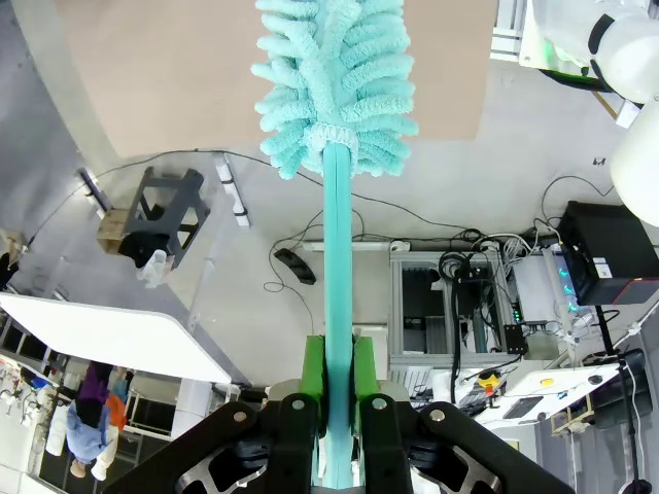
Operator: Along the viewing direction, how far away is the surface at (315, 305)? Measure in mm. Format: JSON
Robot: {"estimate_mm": 2612}
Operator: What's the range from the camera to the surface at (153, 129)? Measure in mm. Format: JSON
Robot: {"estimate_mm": 531}
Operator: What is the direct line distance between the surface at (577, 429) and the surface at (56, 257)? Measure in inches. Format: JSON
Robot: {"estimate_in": 205.2}
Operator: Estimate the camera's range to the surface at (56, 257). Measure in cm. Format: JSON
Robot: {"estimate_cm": 250.3}
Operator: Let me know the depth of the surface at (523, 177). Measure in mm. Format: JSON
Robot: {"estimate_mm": 1567}
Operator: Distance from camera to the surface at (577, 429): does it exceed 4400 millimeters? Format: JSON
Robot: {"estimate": false}
